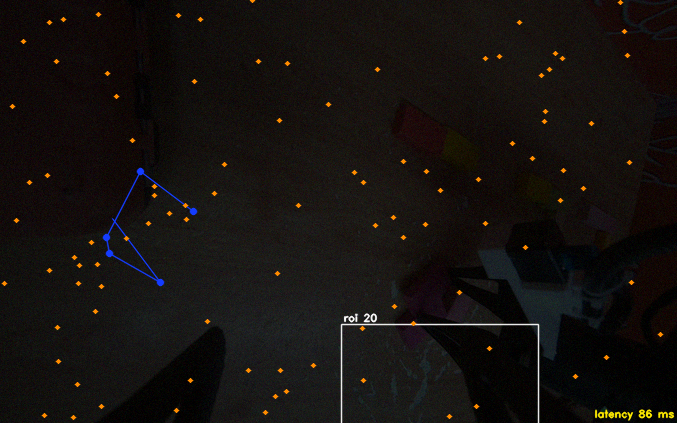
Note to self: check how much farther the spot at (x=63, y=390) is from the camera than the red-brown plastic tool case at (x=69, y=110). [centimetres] by 5.0 cm
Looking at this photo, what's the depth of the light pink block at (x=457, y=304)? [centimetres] Roughly 28.2 cm.
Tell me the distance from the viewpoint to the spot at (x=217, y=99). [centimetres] Close to 17.9 cm.
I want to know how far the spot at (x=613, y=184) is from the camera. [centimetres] Somewhere near 47.7 cm.
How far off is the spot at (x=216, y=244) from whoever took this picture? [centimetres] The camera is 18.6 cm from the spot at (x=216, y=244).
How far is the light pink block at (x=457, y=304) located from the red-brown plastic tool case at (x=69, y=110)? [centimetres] Straight line: 34.8 cm.
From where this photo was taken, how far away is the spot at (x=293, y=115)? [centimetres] I'd say 20.4 cm.
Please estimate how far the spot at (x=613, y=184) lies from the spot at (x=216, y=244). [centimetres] 71.2 cm
